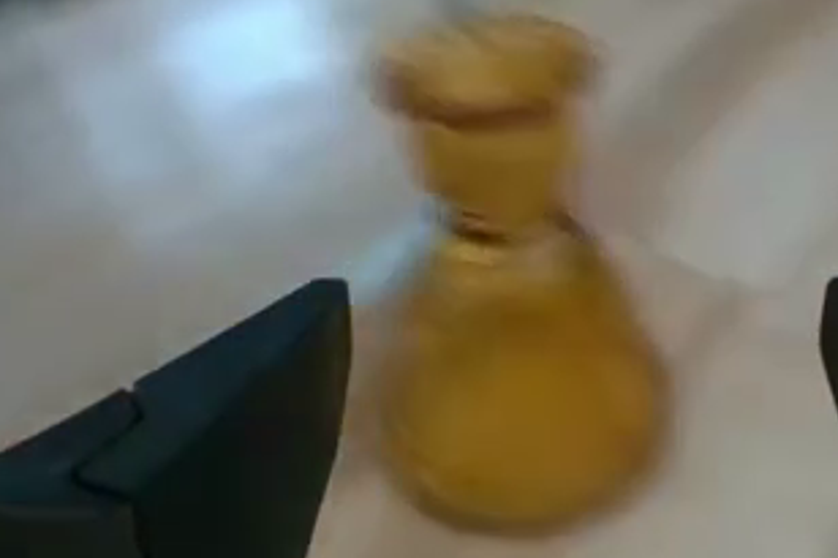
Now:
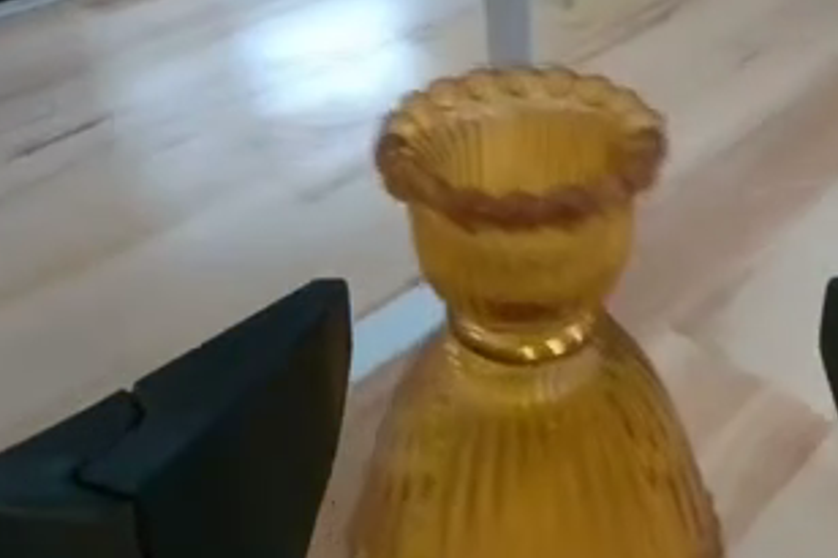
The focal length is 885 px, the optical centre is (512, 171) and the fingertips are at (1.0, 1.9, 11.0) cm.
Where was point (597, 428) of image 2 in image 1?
[567, 303]
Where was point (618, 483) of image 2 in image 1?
[586, 347]
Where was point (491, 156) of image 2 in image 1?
[473, 79]
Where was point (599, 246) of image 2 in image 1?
[562, 145]
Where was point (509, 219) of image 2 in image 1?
[493, 123]
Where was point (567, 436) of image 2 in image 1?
[545, 306]
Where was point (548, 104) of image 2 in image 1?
[514, 41]
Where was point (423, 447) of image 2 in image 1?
[434, 327]
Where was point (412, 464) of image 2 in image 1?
[427, 341]
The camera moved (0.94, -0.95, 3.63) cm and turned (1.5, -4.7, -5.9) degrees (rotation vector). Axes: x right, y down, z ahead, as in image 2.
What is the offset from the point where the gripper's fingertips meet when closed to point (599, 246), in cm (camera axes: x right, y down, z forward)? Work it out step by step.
In image 1: (562, 145)
Lens distortion: small
Corrected for the turn = (562, 145) rotated by (-1.5, 4.7, 5.9) degrees = (636, 177)
Disparity in y = 177 - 246 = -69 px
Pixels from centre = 177 - 171 = 6 px
Depth = (focal length * move down - pixels from centre * move ahead) / disparity = (885 * (-0.95) - 6 * 3.63) / (-69) = (-840.75 - 21.78) / (-69) = -862.53 / (-69) = 12.5 cm
Right of the camera = (x - centre x) * depth / focal length = (599 - 512) * 12.5 / 885 = 1.2 cm
Down from the camera = (y - centre y) * depth / focal length = (246 - 171) * 12.5 / 885 = 1.1 cm
From the fingertips = (right, down, depth) - fingertips = (1.2, 1.1, 12.5) - (1.0, 1.9, 11.0) = (0.2, -0.8, 1.5) cm
Is that point where the fingertips would close? no
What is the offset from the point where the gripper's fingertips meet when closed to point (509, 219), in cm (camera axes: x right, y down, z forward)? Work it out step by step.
In image 1: (493, 123)
Lens distortion: small
Corrected for the turn = (493, 123) rotated by (-1.5, 4.7, 5.9) degrees = (569, 148)
Disparity in y = 148 - 219 = -71 px
Pixels from centre = 148 - 171 = -23 px
Depth = (focal length * move down - pixels from centre * move ahead) / disparity = (885 * (-0.95) - (-23) * 3.63) / (-71) = (-840.75 - (-83.49)) / (-71) = -757.26 / (-71) = 10.7 cm
Right of the camera = (x - centre x) * depth / focal length = (509 - 512) * 10.7 / 885 = 0.0 cm
Down from the camera = (y - centre y) * depth / focal length = (219 - 171) * 10.7 / 885 = 0.6 cm
From the fingertips = (right, down, depth) - fingertips = (0.0, 0.6, 10.7) - (1.0, 1.9, 11.0) = (-1.0, -1.3, -0.3) cm
Is that point where the fingertips would close? maybe
